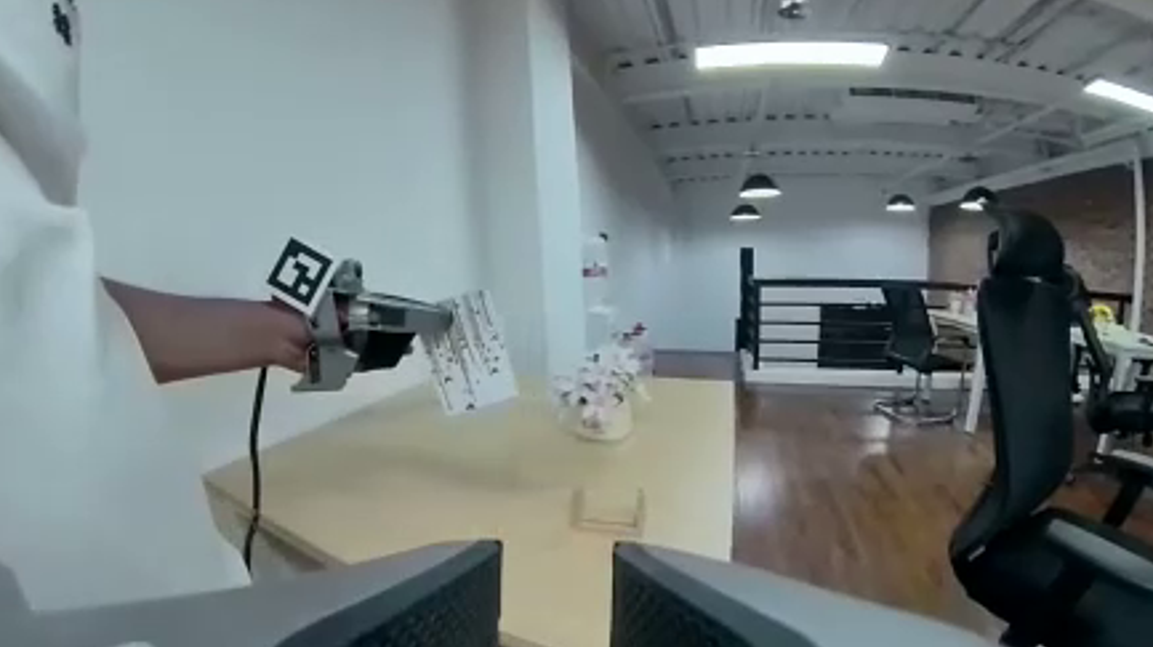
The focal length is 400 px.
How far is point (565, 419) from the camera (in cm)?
82.3
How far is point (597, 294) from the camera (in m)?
2.41
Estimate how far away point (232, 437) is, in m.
0.73
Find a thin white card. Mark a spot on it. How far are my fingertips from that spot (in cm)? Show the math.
Where the fingertips would meet: at (532, 538), depth ~ 10.7 cm
Thin white card: at (472, 360), depth ~ 42.8 cm
Ahead = object depth - fingertip depth = 42.8 - 10.7 = 32.1 cm
Right of the fingertips ~ -8.4 cm
Down from the fingertips ~ -4.0 cm
Total distance = sqrt(ahead**2 + right**2 + down**2) = sqrt(32.1**2 + (-8.4)**2 + (-4.0)**2) = 33.4 cm
